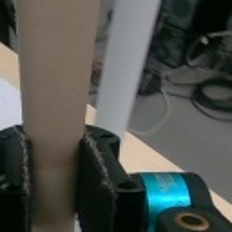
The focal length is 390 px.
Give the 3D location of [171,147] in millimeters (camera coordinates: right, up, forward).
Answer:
(183, -114, 1481)

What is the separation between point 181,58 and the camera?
178.8cm

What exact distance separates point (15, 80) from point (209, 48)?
1.260m

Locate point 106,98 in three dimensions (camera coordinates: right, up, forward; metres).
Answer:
(-0.006, 0.009, 0.218)

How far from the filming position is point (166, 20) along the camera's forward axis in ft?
5.754

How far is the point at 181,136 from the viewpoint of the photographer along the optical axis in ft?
5.020

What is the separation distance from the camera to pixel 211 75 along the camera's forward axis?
1816 millimetres

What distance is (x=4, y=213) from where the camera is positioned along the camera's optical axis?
7.1 cm

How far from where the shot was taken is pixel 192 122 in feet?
5.244

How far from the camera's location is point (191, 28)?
5.563ft

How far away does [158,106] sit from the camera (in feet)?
5.372

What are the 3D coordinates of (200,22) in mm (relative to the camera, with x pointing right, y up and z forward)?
(310, 361, 1709)

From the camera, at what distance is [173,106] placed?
5.408 ft
